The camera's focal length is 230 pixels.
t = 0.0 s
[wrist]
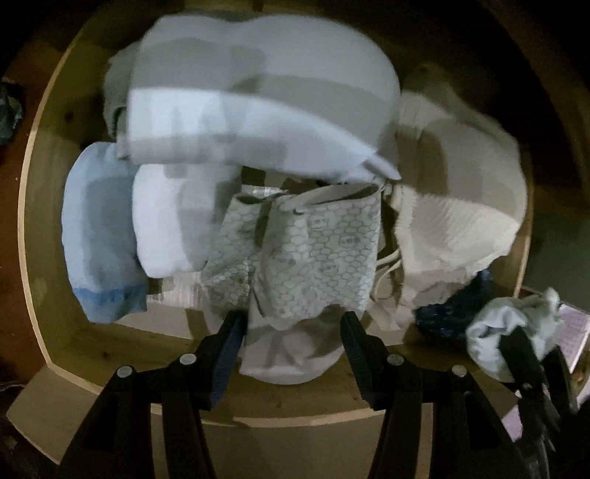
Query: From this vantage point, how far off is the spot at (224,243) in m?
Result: About 0.104 meters.
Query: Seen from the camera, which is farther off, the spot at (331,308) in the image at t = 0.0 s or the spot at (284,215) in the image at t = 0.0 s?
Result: The spot at (331,308) in the image at t = 0.0 s is the more distant one.
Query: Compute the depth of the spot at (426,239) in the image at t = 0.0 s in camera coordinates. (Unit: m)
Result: Looks like 0.130 meters.
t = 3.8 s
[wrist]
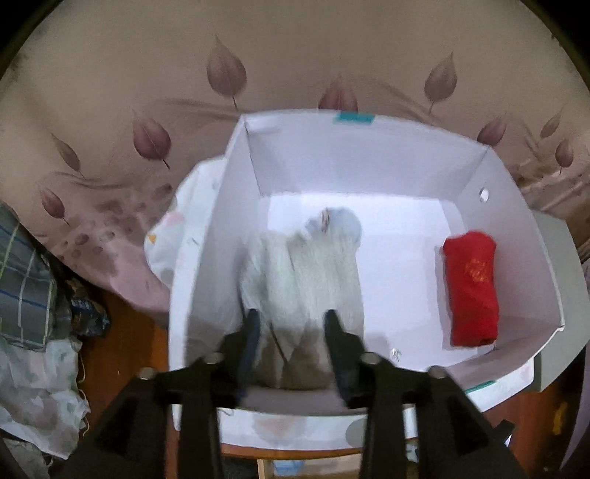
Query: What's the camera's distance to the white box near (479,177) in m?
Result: The depth is 0.206 meters.
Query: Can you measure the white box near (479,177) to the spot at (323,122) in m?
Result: 0.216 meters
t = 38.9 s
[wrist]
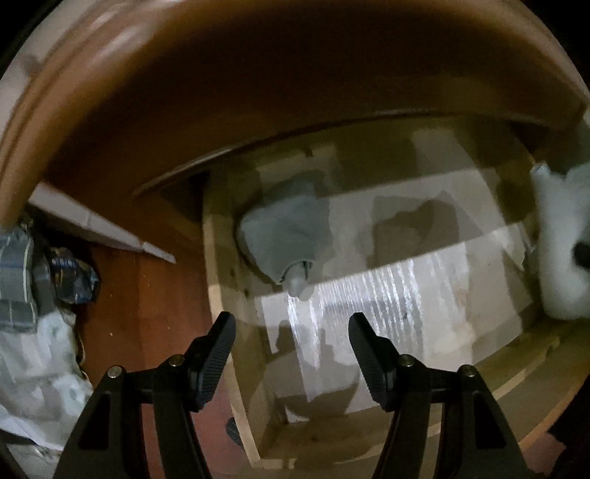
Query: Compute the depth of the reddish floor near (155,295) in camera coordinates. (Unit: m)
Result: Maybe 0.533 meters.
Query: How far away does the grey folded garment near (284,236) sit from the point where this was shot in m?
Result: Roughly 0.177 meters from the viewpoint.
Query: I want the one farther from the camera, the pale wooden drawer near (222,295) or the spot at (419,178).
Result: I think the spot at (419,178).
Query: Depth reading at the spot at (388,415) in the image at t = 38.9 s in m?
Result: About 0.138 meters from the camera.
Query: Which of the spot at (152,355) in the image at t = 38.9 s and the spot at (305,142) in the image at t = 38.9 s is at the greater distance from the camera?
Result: Farther: the spot at (152,355) in the image at t = 38.9 s
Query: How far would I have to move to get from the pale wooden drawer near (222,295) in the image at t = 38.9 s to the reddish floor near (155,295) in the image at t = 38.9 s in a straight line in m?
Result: It comes to 0.514 meters.
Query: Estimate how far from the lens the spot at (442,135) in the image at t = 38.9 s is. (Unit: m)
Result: It's roughly 0.221 meters from the lens.
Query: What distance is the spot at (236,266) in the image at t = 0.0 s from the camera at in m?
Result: 0.111 meters or so.
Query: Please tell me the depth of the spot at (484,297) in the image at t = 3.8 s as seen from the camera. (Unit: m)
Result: About 0.163 meters.
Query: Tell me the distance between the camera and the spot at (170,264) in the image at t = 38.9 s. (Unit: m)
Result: It's about 0.549 meters away.
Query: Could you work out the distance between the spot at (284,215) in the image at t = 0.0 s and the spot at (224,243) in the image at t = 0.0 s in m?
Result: approx 0.032 meters
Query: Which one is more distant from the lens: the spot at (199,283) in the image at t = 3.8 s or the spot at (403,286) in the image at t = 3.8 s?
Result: The spot at (403,286) in the image at t = 3.8 s lies farther out.
